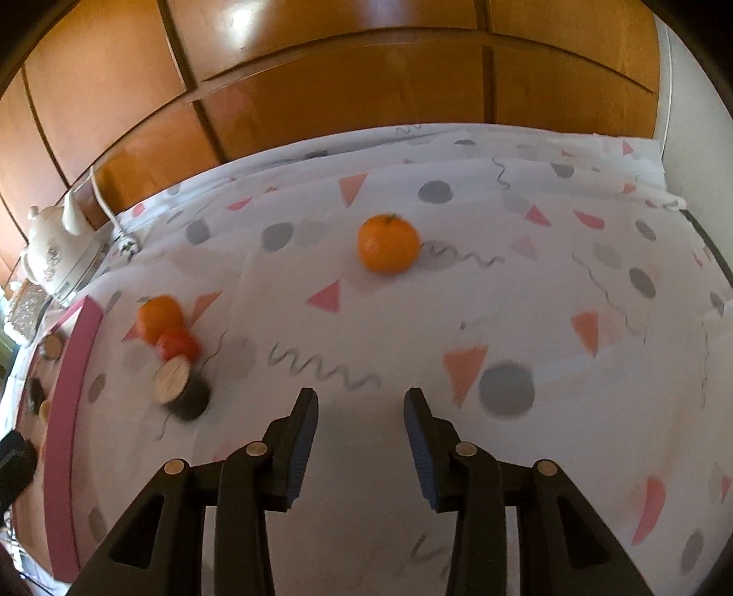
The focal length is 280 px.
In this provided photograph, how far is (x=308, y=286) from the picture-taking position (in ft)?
0.613

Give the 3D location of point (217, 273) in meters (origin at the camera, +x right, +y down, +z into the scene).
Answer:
(-0.120, -0.038, 0.214)

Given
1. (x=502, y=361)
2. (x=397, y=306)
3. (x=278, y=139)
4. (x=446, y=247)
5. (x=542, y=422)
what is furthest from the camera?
(x=278, y=139)

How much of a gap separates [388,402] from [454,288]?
3.21 inches

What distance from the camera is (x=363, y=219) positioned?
0.218 m

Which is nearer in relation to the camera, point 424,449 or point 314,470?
point 424,449

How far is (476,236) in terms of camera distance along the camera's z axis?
0.618 feet

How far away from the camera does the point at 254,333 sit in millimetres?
171

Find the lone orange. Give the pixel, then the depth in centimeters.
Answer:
[388,244], 16.5 centimeters

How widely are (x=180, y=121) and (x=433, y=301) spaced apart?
423mm

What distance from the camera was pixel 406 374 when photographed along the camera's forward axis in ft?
0.454

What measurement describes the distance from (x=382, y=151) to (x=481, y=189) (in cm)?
14.0

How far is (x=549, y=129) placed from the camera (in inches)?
10.67

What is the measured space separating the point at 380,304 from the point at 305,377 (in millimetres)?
61

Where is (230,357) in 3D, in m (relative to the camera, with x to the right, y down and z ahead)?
(-0.081, 0.024, 0.162)

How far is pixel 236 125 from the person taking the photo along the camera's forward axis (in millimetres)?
294

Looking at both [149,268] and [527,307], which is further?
[149,268]

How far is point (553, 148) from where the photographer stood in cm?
25.5
